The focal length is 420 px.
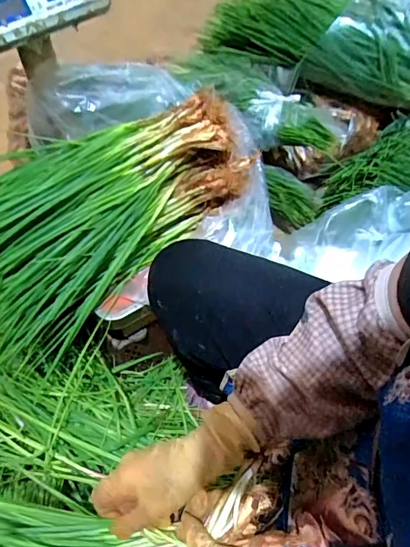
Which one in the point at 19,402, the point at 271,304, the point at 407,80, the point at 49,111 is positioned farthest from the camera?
the point at 407,80

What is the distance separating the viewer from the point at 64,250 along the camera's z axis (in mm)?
679

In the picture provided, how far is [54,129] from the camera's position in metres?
0.836

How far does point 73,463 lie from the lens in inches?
23.17

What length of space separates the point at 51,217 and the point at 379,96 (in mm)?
766

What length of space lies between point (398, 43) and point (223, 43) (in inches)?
13.82

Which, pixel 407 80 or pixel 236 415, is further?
pixel 407 80

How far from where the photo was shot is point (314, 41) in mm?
1000

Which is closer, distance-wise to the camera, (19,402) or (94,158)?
(19,402)

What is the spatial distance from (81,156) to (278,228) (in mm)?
510

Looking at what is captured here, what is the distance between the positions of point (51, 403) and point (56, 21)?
57.8 cm

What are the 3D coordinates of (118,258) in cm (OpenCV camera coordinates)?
(-13.9, -1.4, 70.4)

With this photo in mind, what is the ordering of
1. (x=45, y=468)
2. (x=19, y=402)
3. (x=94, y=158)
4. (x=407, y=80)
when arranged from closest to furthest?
(x=45, y=468), (x=19, y=402), (x=94, y=158), (x=407, y=80)

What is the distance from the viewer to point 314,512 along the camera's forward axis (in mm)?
404

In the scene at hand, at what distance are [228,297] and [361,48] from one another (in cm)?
72.1

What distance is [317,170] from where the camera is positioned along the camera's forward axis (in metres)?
1.099

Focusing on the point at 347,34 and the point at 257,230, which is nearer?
the point at 257,230

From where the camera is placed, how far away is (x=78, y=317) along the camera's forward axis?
0.691m

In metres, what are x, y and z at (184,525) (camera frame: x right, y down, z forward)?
(-0.020, 0.249, 0.371)

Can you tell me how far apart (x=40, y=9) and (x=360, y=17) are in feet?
2.074

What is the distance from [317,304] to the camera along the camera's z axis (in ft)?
1.244

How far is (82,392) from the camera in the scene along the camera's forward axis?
671mm

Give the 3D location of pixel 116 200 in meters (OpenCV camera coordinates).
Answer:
(-0.139, -0.102, 0.708)
